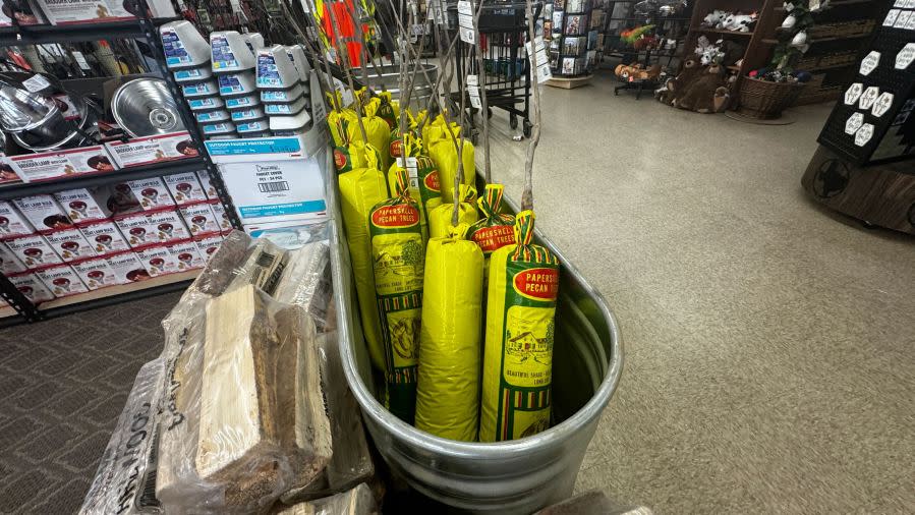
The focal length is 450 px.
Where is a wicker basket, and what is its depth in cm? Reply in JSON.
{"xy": [766, 98], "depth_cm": 333.3}
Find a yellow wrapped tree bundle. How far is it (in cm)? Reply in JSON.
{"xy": [399, 292], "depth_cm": 105.4}
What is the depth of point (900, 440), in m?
1.31
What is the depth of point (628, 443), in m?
1.33
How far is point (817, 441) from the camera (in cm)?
131.5
